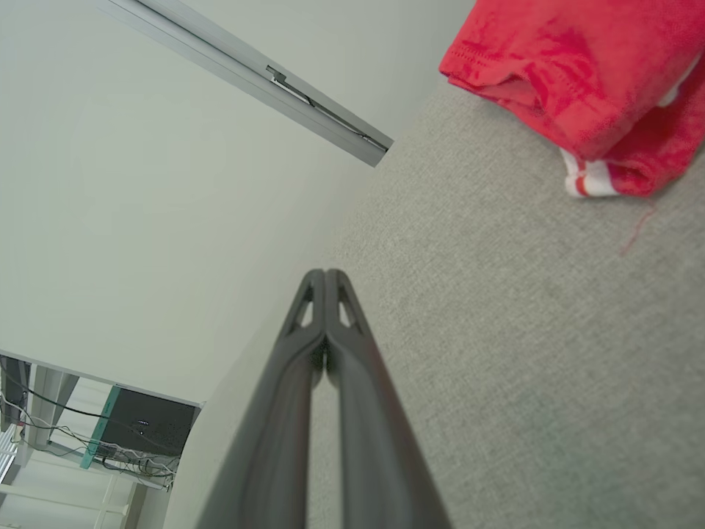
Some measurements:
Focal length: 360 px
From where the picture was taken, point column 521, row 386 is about 149 millimeters away.
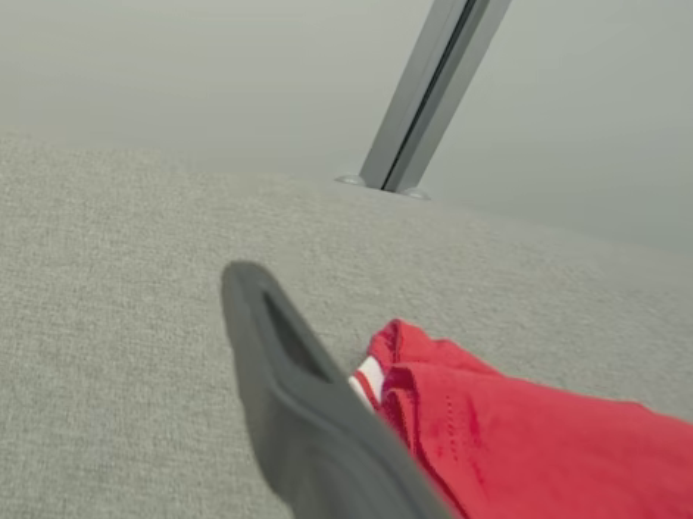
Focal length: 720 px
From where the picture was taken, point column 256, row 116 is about 745 millimeters away.
